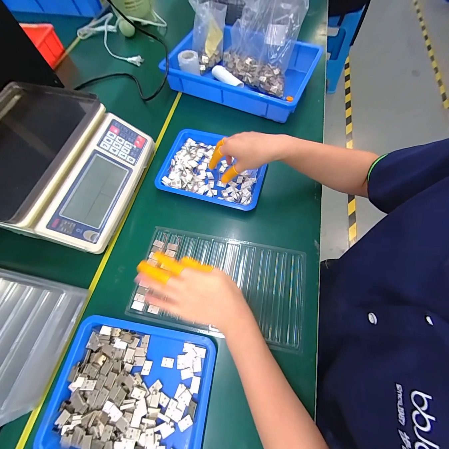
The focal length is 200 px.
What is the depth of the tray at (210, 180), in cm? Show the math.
Edge pixels: (166, 156), (263, 180)
Actual size ≈ 21.9 cm
Size in the image = √((263 - 166)² + (180 - 156)²) = 100 px
Depth = focal length · actual size / size in the image = 200 · 21.9 / 100 = 43.8 cm
